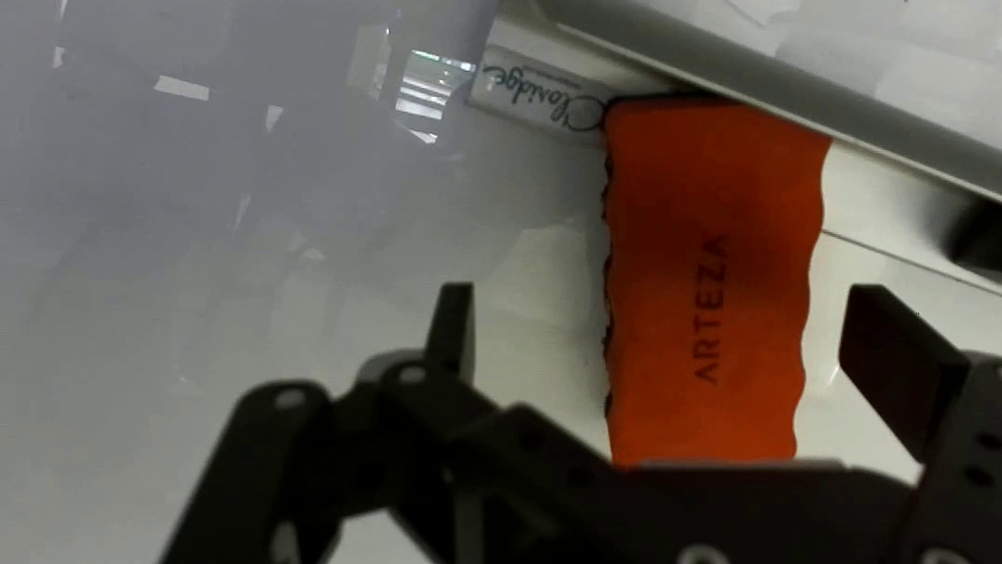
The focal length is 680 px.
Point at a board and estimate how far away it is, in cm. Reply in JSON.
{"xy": [345, 218], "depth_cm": 20.5}
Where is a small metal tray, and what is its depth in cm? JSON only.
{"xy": [671, 47], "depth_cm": 13.6}
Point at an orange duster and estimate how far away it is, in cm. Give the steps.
Position in the image: (714, 266)
Opposite edges: (605, 280), (808, 279)
Span in the image = √((808 − 605)² + (280 − 279)²) = 203 px
Real span ≈ 5.3 cm
Depth = focal length × real span / span in the image = 680 × 5.3 / 203 = 17.8 cm
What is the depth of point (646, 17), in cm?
13.9
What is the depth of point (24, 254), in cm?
20.7
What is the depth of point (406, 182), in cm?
20.2
